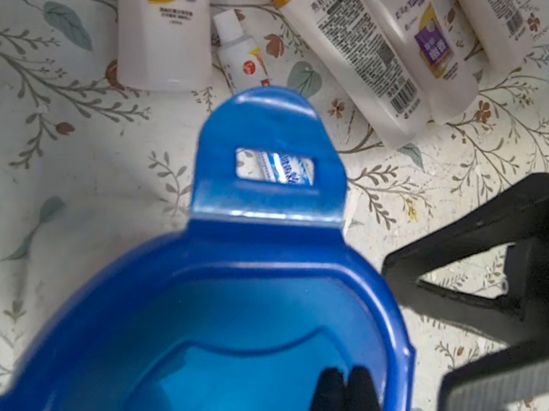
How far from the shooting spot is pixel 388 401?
0.111 meters

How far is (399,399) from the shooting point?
0.112 m

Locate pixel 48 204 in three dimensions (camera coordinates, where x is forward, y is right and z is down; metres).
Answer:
(0.212, -0.089, -0.003)

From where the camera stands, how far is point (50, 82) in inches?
8.08

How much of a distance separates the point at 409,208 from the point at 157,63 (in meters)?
0.175

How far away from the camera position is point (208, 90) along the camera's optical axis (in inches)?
9.25

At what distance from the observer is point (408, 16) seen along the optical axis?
252 mm

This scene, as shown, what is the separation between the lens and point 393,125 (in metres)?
0.259

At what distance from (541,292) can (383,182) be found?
128 millimetres

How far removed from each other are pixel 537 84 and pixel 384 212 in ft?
0.568

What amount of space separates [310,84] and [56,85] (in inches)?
4.76

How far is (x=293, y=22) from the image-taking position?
236 millimetres

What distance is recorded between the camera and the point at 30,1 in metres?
0.198

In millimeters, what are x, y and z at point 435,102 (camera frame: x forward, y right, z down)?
(276, 97, -58)

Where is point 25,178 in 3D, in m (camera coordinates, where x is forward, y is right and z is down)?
(0.207, -0.096, -0.012)

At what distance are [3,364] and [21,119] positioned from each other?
0.289 ft

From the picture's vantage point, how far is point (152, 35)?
0.641 ft
